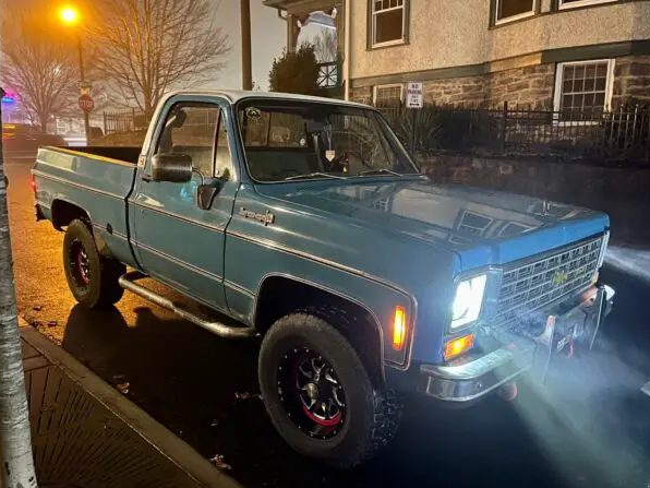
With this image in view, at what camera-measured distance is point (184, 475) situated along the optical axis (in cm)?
292

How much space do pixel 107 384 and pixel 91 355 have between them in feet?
2.92

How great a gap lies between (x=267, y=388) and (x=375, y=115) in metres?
2.64

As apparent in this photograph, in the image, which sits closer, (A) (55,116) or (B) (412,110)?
(B) (412,110)

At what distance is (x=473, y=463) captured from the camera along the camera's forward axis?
336 cm

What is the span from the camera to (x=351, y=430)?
9.68 feet

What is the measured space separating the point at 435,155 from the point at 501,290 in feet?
32.9

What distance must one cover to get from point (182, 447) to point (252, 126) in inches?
86.2

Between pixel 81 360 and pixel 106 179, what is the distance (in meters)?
1.50

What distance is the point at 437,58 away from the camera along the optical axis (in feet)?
55.1

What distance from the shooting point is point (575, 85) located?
44.3 ft

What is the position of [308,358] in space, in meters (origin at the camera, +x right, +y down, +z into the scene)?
(-0.09, 0.64, 3.27)

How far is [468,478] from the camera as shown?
321 centimetres

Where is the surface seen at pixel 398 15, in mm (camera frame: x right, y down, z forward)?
(2258, -6995, 17957)

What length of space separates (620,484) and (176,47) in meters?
24.6

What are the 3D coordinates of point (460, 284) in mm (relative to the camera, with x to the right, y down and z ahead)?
(615, 183, 2650)

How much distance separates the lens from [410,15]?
56.7 ft

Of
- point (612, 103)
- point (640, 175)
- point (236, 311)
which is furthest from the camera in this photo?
point (612, 103)

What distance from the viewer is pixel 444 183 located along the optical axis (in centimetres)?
468

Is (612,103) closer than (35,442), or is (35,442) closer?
(35,442)

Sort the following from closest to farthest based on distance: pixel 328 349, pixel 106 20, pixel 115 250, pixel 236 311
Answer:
pixel 328 349, pixel 236 311, pixel 115 250, pixel 106 20

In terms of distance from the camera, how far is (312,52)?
20.8 m

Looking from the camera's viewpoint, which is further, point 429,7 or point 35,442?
point 429,7
